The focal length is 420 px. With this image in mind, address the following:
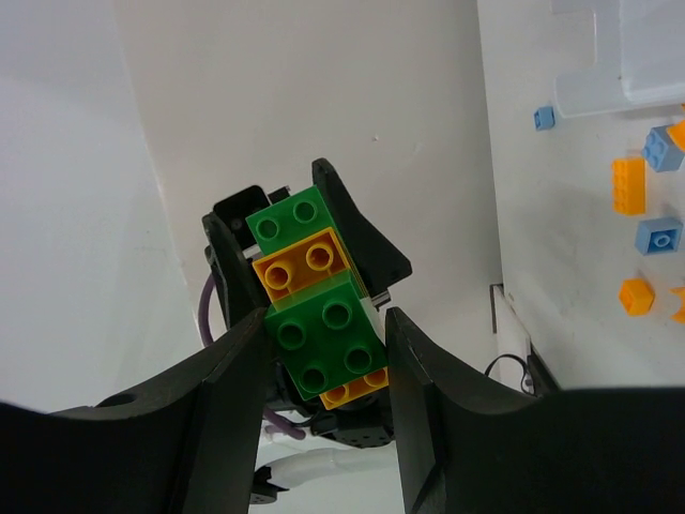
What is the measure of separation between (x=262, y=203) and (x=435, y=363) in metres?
0.25

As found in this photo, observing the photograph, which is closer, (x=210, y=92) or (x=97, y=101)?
(x=210, y=92)

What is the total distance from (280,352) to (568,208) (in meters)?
0.32

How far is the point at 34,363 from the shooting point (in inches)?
34.91

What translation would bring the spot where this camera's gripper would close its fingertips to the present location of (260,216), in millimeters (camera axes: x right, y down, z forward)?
(-27, -36, 15)

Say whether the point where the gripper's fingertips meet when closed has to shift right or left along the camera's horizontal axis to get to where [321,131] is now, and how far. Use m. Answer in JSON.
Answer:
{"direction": "left", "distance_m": 0.031}

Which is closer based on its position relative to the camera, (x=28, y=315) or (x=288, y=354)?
(x=288, y=354)

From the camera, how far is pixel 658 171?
205 mm

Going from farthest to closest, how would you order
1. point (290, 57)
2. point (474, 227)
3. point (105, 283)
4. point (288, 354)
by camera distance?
point (105, 283)
point (474, 227)
point (290, 57)
point (288, 354)

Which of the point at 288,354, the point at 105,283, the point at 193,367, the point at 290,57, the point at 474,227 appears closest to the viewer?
the point at 193,367

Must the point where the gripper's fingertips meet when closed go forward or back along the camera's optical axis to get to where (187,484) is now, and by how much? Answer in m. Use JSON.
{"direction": "back", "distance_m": 0.095}

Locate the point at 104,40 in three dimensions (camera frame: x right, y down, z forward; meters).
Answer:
(-0.396, -0.362, 0.689)

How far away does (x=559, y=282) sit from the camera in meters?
0.40

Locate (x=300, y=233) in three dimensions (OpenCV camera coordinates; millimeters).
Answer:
(-17, -10, 161)

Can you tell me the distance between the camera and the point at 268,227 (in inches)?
6.45

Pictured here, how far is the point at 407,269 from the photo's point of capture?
0.722 ft

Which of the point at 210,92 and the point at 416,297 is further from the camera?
the point at 416,297

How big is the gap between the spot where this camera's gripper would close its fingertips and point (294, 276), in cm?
1.8

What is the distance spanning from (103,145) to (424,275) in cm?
61.0

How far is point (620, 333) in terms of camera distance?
0.29 m

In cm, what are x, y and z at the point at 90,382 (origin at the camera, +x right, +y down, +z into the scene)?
(-54.1, 26.2, 89.2)

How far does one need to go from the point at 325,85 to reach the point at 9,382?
917mm

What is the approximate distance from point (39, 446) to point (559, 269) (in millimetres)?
426

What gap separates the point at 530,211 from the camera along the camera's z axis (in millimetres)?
455

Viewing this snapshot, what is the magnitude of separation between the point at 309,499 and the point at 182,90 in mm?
825

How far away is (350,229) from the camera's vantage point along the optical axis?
0.646 feet

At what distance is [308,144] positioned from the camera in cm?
68.3
